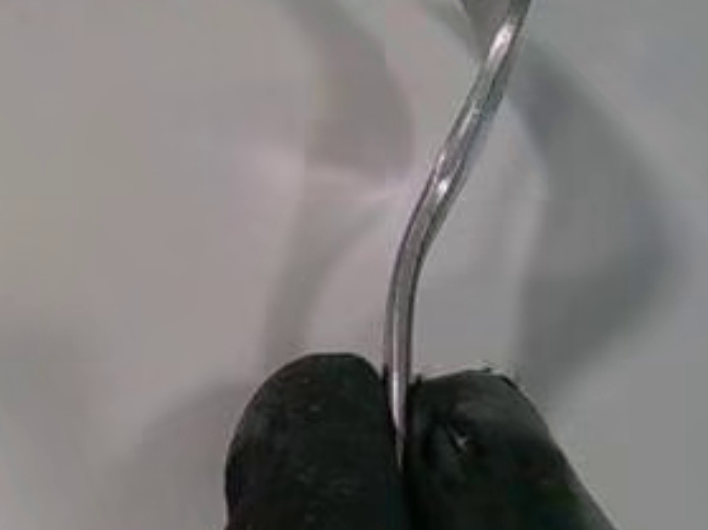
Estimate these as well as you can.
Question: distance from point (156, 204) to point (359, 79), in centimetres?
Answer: 3.6cm

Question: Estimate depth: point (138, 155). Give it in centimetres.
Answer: 14.5cm

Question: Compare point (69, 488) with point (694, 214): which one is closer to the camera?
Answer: point (69, 488)

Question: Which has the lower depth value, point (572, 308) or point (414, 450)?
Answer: point (414, 450)

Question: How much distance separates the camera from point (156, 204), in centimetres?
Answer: 14.0cm

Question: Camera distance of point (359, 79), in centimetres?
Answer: 15.4cm

